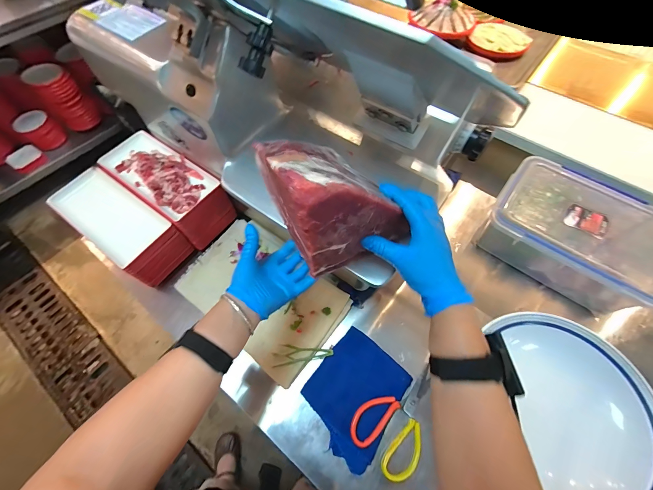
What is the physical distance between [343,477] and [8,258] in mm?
2087

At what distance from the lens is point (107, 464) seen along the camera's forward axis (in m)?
0.261

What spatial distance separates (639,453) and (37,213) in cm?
244.6

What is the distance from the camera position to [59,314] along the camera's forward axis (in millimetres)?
1419

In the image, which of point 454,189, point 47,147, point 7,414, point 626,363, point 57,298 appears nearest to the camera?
point 626,363

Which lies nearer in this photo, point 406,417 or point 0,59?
point 406,417

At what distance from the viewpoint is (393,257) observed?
0.360 metres

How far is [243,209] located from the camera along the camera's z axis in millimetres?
712

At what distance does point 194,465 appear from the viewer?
44.52 inches

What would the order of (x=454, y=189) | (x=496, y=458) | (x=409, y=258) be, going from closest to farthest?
(x=496, y=458), (x=409, y=258), (x=454, y=189)

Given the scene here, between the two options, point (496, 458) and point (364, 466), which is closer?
point (496, 458)

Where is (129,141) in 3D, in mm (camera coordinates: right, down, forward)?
(-456, -239, 675)

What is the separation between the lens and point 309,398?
530 millimetres

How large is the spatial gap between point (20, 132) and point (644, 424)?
249.5cm

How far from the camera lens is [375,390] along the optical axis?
51.8 cm

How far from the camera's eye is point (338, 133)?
55.3 cm

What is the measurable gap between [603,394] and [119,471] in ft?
2.127

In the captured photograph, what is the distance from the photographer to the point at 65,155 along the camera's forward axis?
166.7 cm

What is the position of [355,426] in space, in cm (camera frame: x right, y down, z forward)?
(4.9, 30.9, 49.6)

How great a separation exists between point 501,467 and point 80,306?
1.802 meters

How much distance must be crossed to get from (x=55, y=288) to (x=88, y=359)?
0.449 metres

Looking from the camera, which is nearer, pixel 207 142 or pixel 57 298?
pixel 207 142

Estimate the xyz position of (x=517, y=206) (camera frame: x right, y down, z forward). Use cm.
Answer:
(37.8, -7.7, 57.8)
